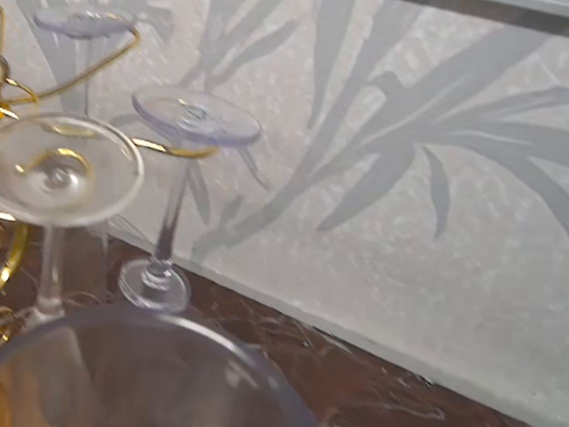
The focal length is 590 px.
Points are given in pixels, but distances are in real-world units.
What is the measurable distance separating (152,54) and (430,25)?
298 millimetres

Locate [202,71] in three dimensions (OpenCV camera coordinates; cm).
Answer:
(-9.5, -15.3, 66.9)

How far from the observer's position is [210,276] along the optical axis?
77.6cm

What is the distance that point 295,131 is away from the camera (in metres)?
0.68

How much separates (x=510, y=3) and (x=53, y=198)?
44.5cm

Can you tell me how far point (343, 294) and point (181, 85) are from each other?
29.6 cm

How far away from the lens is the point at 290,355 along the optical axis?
67.9 centimetres

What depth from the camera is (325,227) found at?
0.72m

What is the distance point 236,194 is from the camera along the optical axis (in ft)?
2.39

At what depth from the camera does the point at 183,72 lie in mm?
675

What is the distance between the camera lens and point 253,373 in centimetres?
7.2

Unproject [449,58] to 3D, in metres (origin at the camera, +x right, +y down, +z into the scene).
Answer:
(0.148, -0.141, 0.608)

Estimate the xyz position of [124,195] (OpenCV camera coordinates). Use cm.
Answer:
(-6.2, -0.6, 22.3)

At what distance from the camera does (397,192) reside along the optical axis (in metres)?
0.68

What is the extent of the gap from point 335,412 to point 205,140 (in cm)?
41.2

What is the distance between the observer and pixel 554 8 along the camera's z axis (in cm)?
53.0

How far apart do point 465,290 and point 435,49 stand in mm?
245
